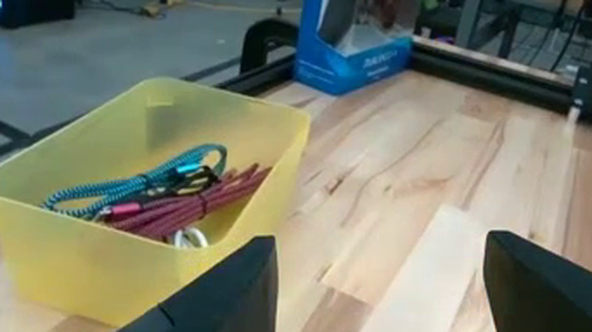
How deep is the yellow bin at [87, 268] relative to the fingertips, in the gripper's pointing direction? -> 5.3 in
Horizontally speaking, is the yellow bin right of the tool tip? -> no
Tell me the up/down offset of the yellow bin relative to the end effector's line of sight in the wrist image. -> down by 3.3 in
